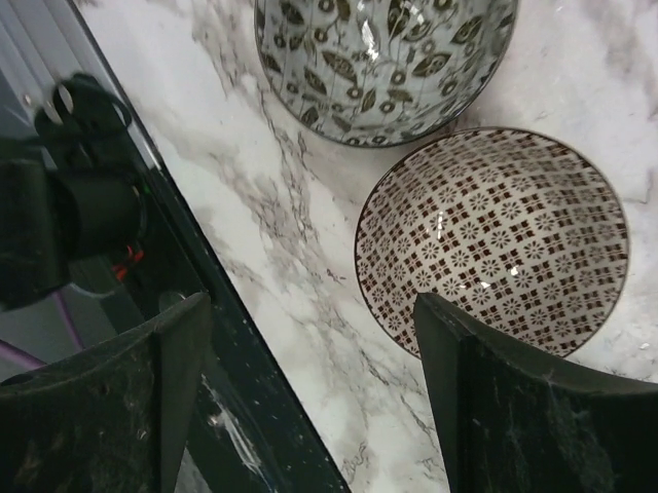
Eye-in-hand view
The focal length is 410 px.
Query: Quick one: is the grey-black bowl at (386, 62) leftward of the tool tip?
Result: no
Query: Is the beige-brown bowl at (494, 241) within a radius of 170 mm around the gripper fingertips?
Result: yes
Query: Compute the distance along the gripper's forward axis from the finger tips to the grey-black bowl at (386, 62). (Unit: millimeters)
Result: 138 mm
